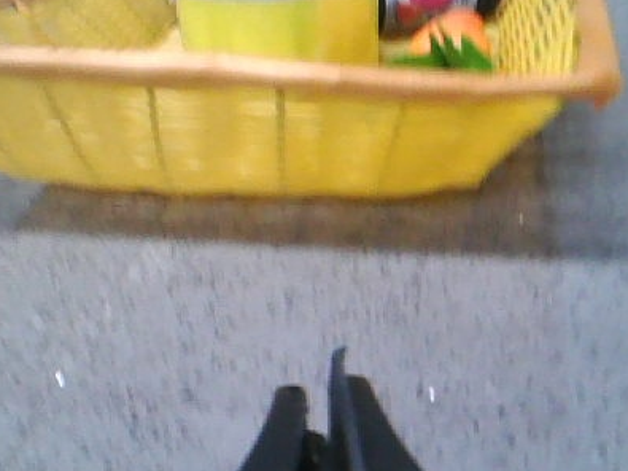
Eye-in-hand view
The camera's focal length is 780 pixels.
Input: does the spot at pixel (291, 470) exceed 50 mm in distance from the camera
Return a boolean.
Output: True
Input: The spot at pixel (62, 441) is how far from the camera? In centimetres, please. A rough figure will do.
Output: Looks like 23 cm.
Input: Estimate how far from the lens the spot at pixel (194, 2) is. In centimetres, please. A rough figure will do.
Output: The spot at pixel (194, 2) sits about 40 cm away.
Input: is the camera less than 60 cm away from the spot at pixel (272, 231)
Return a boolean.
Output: True
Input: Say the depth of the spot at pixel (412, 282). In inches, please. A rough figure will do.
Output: Depth: 11 in.
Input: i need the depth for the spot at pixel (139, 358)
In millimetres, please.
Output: Its depth is about 255 mm.
